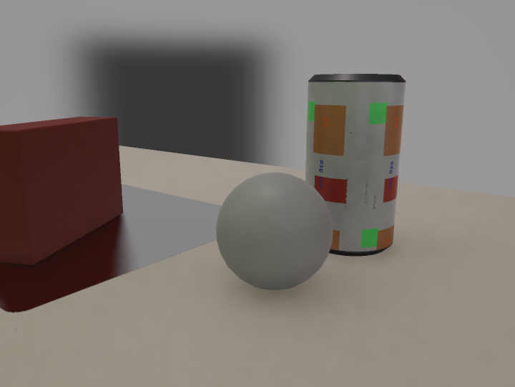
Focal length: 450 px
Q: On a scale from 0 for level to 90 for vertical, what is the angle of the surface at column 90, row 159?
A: 90 deg
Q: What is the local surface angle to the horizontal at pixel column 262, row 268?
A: 73 deg
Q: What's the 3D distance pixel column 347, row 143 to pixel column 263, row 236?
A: 10 centimeters
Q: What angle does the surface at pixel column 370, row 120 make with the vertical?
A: 0 deg
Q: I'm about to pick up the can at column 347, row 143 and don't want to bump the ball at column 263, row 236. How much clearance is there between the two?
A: 3 centimeters
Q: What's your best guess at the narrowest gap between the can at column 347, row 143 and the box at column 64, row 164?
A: 17 centimeters
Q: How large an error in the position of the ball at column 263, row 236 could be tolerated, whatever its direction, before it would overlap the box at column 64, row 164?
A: 12 centimeters
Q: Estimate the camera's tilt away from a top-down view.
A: 77 deg
